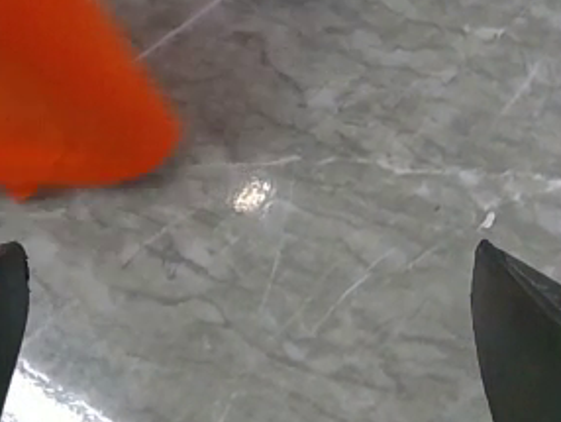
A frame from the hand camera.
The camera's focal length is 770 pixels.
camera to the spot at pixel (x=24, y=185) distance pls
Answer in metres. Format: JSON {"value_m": 0.337}
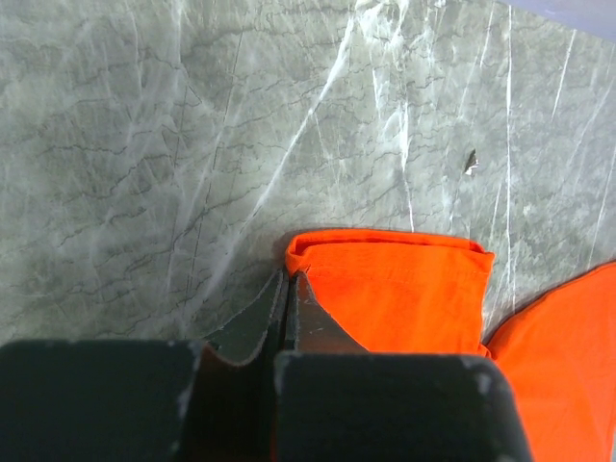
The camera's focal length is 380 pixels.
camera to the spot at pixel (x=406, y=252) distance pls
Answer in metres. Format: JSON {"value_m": 0.192}
